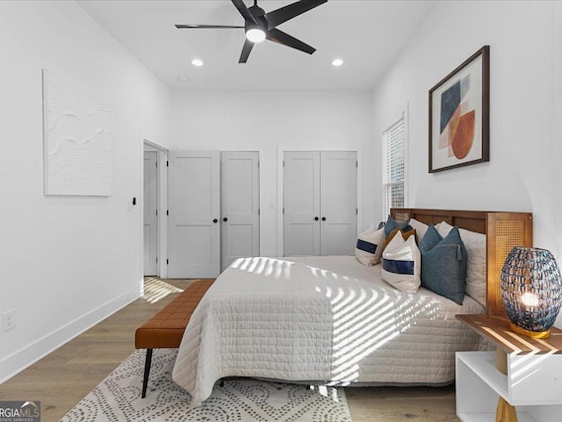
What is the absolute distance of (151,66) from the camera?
13.6 feet

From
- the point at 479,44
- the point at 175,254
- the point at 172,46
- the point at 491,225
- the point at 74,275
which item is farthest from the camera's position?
the point at 175,254

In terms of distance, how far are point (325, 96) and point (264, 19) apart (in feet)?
8.50

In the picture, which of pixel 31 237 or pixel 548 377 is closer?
pixel 548 377

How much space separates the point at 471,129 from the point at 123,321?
3.41 m

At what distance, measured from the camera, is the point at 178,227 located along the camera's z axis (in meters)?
4.92

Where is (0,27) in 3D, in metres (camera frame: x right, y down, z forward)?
(-1.78, -1.17, 2.14)

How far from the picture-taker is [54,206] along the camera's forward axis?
8.63ft

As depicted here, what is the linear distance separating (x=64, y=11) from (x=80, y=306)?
2.48m

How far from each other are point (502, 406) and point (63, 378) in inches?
99.9

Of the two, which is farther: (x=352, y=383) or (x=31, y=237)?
(x=31, y=237)

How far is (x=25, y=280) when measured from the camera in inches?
92.5

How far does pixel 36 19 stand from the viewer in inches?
95.9

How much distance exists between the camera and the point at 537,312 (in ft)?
4.46

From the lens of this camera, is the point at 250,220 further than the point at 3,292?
Yes

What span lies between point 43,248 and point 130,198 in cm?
135

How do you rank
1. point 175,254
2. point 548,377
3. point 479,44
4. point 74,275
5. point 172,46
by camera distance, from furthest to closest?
point 175,254 → point 172,46 → point 74,275 → point 479,44 → point 548,377

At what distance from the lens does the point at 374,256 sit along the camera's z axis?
2.88 metres

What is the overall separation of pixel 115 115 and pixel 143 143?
752 millimetres

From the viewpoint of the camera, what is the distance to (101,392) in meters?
1.99

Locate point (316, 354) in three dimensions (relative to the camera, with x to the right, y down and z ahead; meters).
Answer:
(0.20, 0.80, 1.82)

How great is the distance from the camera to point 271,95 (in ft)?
16.2

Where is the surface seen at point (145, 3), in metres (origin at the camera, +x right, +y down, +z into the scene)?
(-1.15, -1.77, 2.82)
